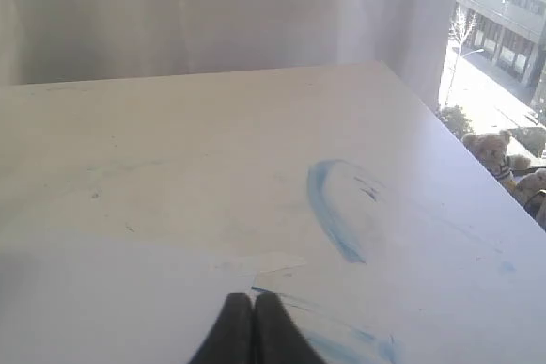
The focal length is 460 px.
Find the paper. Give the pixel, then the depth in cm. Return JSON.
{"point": [85, 320], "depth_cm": 32}
